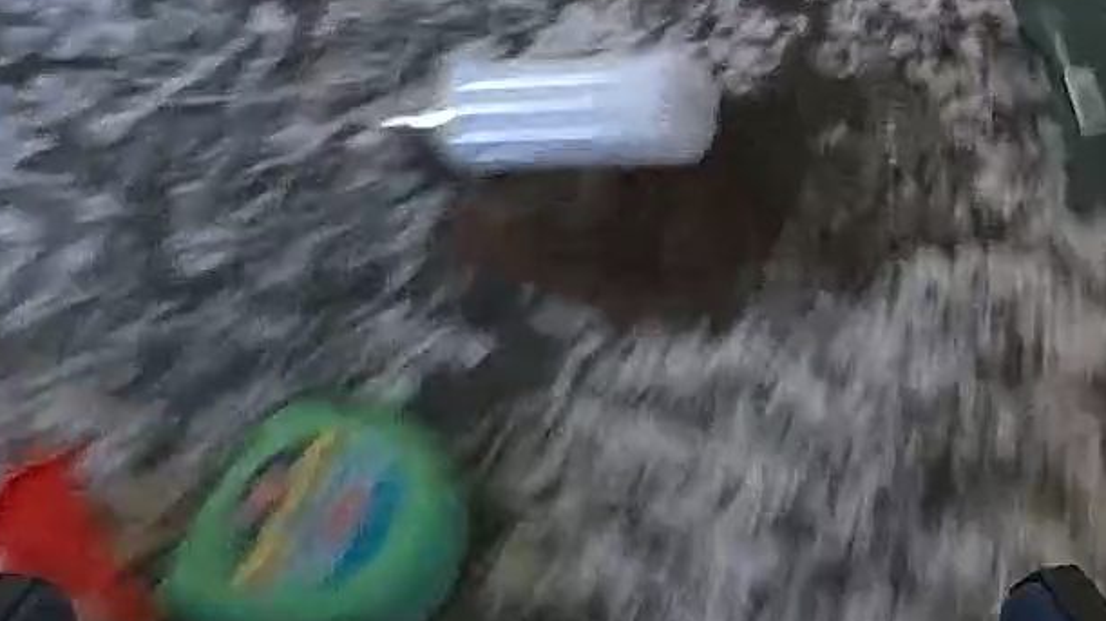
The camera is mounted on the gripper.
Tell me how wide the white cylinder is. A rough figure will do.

Something like 30 millimeters.

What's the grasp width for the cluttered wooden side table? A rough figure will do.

I can't tell, because I don't see any cluttered wooden side table.

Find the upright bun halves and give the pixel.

I can't tell, because I don't see any upright bun halves.

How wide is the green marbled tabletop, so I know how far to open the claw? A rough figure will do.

I don't see any green marbled tabletop in this image.

